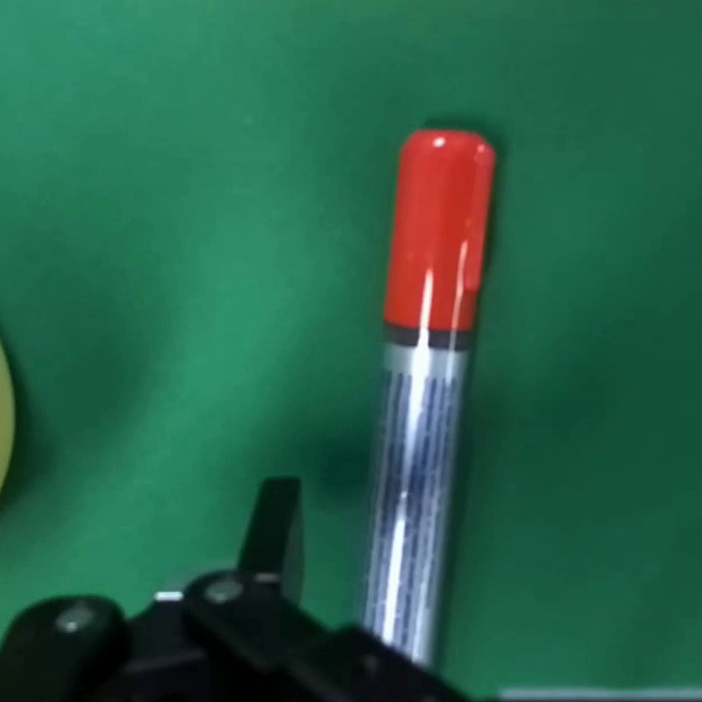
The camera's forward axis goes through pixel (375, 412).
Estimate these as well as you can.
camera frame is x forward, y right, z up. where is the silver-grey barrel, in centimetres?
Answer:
[16.2, 0.9, 0.2]
